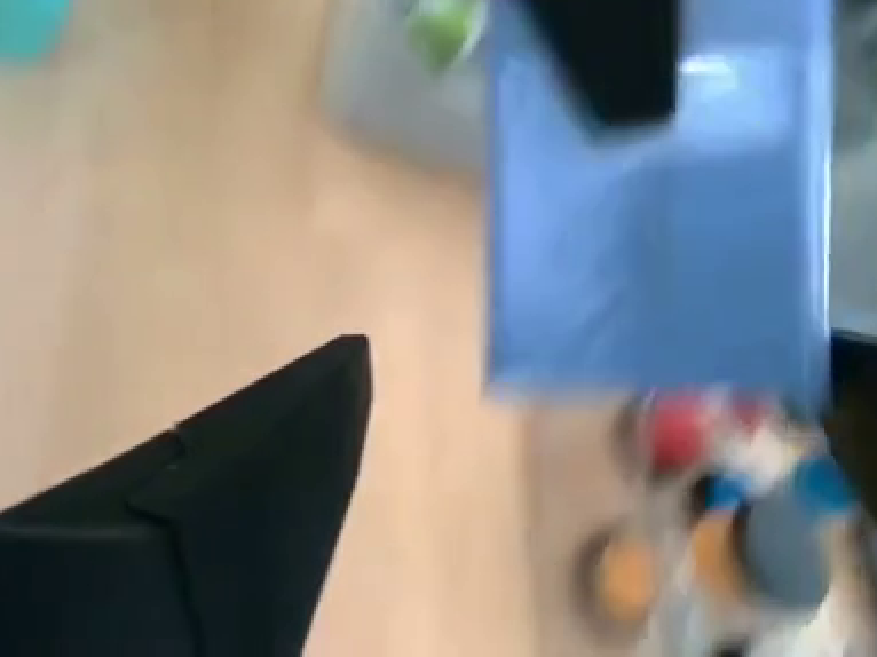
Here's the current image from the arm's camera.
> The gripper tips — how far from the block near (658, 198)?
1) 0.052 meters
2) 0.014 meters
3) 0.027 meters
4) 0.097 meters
3) 0.027 meters
